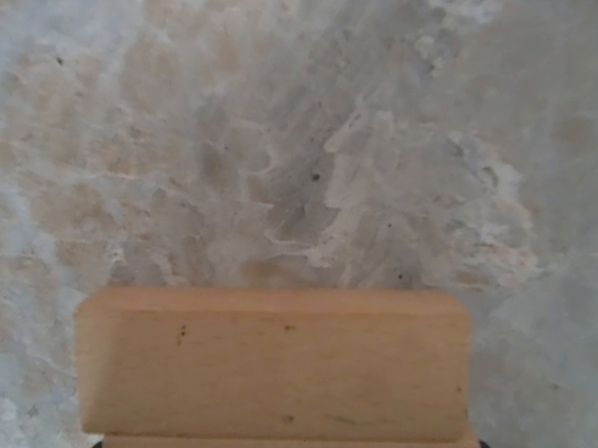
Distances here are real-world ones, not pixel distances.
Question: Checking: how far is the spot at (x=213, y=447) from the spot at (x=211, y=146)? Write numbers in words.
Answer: Six centimetres

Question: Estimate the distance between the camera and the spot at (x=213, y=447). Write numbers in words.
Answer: Eight centimetres

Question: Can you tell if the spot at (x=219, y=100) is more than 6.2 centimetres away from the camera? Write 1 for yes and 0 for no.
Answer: 1

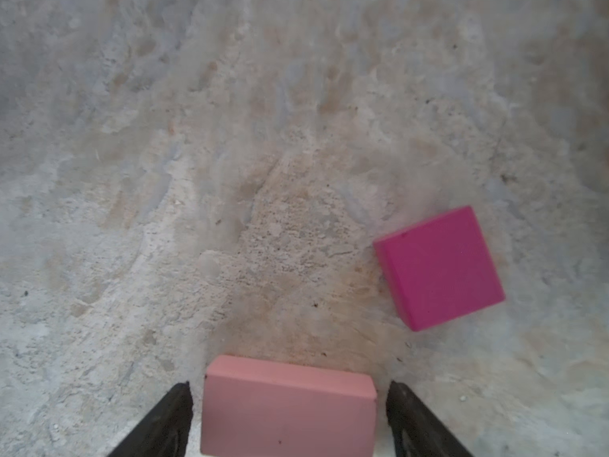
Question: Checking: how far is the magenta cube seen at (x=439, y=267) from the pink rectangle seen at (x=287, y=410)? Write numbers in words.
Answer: Seven centimetres

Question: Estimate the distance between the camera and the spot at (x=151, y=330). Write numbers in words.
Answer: Eleven centimetres

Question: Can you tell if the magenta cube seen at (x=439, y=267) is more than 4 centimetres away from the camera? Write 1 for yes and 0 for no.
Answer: 1

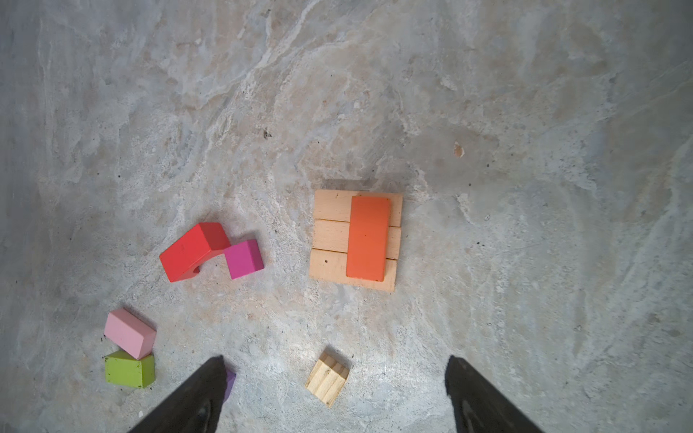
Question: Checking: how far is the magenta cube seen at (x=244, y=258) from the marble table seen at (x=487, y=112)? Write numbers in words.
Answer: Twenty-four centimetres

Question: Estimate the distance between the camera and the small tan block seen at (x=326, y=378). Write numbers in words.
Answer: Twenty-two centimetres

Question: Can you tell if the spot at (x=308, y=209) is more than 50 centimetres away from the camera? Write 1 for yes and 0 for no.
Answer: 0

